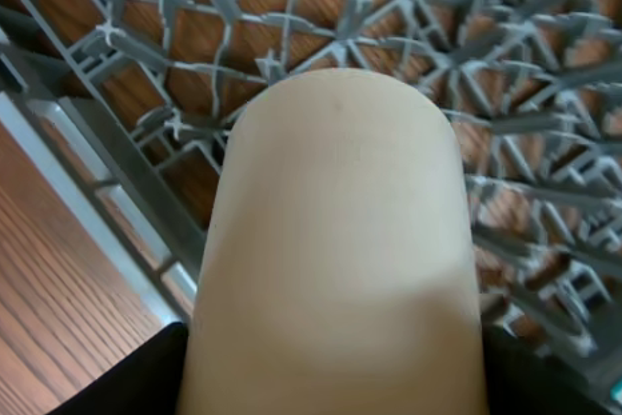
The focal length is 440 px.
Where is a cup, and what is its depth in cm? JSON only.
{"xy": [339, 247], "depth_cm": 7.8}
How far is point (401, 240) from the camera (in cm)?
8.1
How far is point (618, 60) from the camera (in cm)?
28.8
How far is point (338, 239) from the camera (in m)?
0.079
